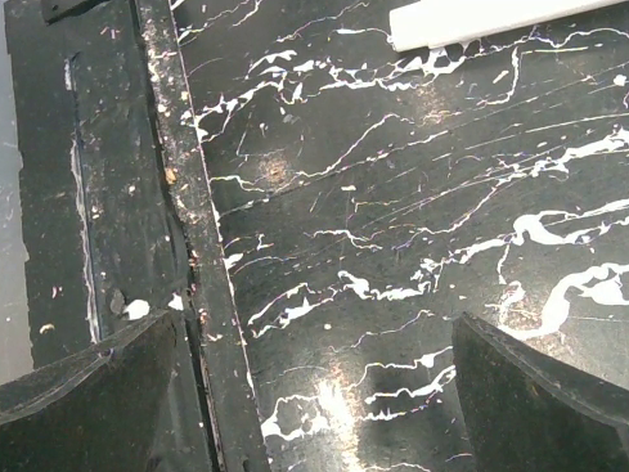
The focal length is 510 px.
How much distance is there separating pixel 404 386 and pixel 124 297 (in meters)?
0.195

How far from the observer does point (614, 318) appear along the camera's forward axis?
25.1 cm

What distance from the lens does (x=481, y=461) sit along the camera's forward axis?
0.120 metres

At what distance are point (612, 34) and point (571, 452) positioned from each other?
300 mm

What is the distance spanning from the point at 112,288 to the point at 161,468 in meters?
0.124

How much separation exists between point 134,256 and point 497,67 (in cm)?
26.8

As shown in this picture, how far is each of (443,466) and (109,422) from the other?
20.1 cm

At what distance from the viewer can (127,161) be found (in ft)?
1.243

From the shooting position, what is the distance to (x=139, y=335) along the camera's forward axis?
0.121 meters

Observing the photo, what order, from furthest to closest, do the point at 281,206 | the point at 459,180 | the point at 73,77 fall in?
the point at 73,77 → the point at 281,206 → the point at 459,180

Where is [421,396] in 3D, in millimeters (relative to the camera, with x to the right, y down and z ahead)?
(57, 86, 266)

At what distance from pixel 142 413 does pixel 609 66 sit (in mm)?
308

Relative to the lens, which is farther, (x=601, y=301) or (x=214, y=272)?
(x=214, y=272)

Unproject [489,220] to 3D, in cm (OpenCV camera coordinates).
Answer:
(9.9, -0.9, 28.5)

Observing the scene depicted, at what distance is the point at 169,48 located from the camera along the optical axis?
404 millimetres

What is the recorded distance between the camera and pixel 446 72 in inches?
12.67

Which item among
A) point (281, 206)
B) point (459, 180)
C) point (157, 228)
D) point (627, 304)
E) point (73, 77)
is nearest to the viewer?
point (627, 304)

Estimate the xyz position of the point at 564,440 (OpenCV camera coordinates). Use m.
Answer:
(0.041, 0.034, 0.081)

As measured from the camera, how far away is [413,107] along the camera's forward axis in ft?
1.052

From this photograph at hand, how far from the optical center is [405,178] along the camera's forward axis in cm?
30.7

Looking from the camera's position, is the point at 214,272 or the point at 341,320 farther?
the point at 214,272

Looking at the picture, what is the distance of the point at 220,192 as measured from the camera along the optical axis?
0.343 m

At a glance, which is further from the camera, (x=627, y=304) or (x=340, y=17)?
(x=340, y=17)
